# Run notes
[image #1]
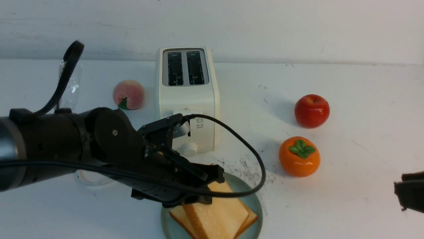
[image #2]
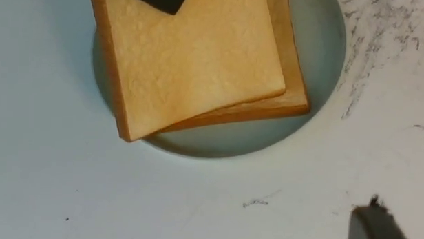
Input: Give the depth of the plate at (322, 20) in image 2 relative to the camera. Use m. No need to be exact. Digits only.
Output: 0.47
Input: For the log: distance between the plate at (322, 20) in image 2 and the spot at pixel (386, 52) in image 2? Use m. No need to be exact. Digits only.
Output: 0.05
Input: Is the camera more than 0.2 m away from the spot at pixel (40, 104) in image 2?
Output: yes
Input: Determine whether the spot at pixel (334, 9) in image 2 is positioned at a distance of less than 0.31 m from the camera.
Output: no
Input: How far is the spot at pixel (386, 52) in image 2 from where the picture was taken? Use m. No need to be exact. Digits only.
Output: 0.46
